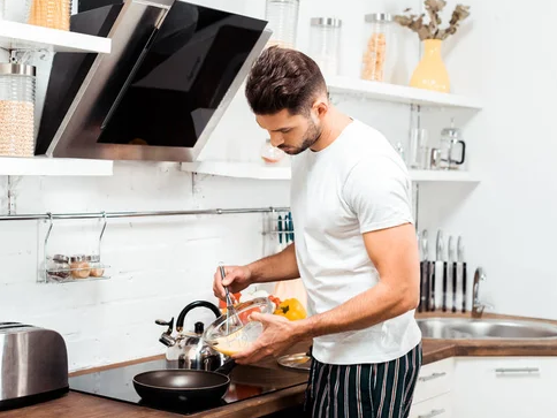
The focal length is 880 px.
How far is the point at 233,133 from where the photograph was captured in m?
3.14

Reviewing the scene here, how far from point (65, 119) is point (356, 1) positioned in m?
1.73

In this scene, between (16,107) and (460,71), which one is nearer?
(16,107)

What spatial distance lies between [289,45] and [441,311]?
152 centimetres

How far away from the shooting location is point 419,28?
384 centimetres

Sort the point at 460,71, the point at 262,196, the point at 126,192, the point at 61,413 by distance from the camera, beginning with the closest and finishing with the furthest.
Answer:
the point at 61,413 < the point at 126,192 < the point at 262,196 < the point at 460,71

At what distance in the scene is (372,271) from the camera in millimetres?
2184

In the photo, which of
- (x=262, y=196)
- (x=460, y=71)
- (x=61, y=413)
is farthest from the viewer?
(x=460, y=71)

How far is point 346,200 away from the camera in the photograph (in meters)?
2.14

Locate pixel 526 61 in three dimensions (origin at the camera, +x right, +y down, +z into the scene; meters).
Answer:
(1.05, -0.63, 3.78)

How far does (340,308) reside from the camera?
83.1 inches

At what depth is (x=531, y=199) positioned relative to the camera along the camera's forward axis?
12.3 ft

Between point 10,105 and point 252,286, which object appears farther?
point 252,286

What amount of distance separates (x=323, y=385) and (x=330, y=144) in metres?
0.62

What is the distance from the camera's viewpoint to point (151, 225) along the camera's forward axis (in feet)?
9.29

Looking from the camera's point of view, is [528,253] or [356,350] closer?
[356,350]

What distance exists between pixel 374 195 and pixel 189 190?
3.41ft

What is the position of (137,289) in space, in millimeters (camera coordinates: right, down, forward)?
(-450, 257, 2800)

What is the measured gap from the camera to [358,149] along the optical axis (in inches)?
84.9

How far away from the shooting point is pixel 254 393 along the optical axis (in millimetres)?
2374

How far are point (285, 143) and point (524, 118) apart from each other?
1.95 meters

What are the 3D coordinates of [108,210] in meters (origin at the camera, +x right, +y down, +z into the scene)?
(-0.52, 0.00, 2.70)

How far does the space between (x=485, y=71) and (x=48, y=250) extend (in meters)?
2.22
